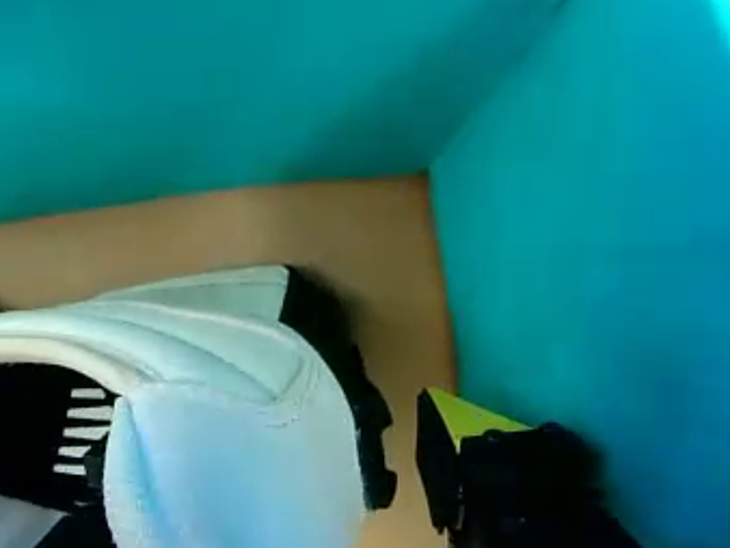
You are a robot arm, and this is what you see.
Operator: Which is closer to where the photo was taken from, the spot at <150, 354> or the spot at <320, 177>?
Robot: The spot at <150, 354>
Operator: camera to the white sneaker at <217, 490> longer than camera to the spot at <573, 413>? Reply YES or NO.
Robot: NO
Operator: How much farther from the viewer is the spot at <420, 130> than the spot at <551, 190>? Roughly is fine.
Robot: About 0.04 m
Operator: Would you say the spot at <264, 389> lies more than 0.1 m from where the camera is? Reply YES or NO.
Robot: NO
